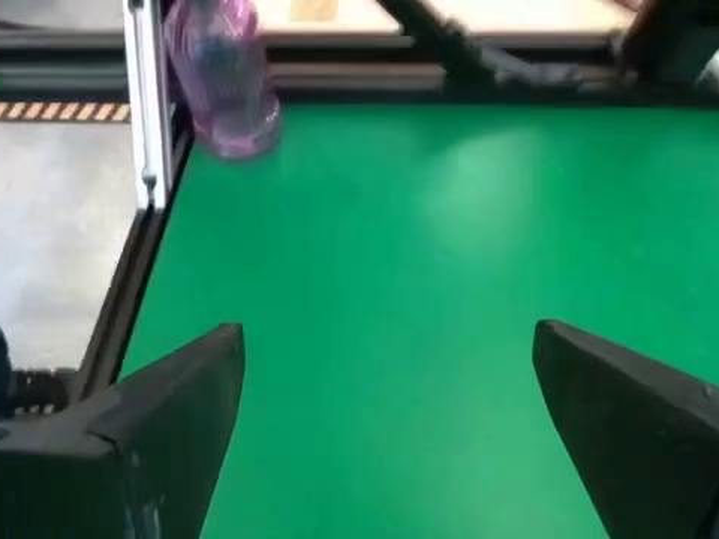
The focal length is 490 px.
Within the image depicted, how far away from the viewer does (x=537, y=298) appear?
0.30 m

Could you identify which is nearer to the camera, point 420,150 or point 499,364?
point 499,364

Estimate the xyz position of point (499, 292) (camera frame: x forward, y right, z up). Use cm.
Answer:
(30.2, 8.5, -1.4)

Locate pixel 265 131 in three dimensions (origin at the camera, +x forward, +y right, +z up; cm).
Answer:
(34.5, -6.7, 9.9)

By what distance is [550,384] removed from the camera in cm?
10.4

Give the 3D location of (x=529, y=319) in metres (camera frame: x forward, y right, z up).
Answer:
(0.293, 0.100, -0.030)

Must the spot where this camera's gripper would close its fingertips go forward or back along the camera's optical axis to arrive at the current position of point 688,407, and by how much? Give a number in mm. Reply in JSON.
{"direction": "back", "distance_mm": 39}

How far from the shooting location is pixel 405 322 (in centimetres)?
29.2

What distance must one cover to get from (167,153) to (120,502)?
318 millimetres

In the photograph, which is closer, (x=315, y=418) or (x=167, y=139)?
(x=315, y=418)

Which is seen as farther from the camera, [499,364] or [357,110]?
[357,110]

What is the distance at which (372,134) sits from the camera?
0.37m

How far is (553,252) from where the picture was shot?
317 mm

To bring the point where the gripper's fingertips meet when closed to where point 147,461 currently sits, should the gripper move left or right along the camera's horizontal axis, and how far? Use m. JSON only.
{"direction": "left", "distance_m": 0.036}

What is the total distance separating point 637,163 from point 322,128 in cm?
23.2

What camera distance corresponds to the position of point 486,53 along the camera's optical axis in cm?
35.4

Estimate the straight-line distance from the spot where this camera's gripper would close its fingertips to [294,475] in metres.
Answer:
0.17

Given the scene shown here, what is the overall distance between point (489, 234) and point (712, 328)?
0.14m

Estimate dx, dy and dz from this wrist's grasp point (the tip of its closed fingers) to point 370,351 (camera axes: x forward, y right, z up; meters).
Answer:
(0.172, 0.001, -0.029)

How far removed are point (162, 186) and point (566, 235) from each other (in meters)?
0.28

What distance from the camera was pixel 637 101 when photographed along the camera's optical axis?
38.4cm

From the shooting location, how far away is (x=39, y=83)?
15.32 inches

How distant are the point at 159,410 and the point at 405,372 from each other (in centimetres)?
21.6

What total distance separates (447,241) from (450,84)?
0.14 m

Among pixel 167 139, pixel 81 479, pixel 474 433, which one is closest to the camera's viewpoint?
pixel 81 479

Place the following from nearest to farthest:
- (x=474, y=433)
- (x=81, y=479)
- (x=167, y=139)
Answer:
(x=81, y=479)
(x=474, y=433)
(x=167, y=139)

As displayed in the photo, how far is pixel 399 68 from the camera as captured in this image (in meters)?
0.39
